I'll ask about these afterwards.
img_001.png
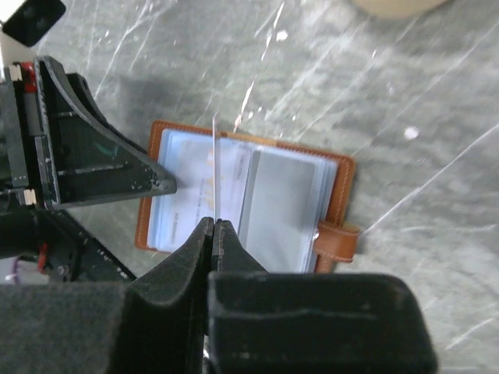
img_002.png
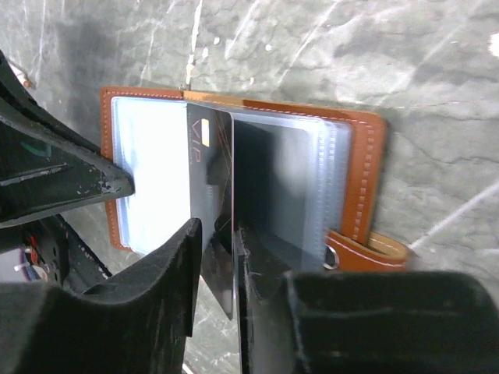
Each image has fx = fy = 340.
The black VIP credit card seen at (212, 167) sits 0.14 metres from the camera.
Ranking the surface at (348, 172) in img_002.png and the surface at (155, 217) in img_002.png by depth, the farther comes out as the surface at (155, 217) in img_002.png.
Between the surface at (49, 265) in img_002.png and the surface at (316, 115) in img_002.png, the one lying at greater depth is the surface at (49, 265) in img_002.png.
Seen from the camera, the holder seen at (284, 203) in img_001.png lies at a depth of 0.24 metres.
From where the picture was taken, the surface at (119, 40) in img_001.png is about 0.33 metres away.
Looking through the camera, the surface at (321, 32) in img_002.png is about 0.12 metres away.
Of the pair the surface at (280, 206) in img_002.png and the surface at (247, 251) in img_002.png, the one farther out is the surface at (280, 206) in img_002.png.
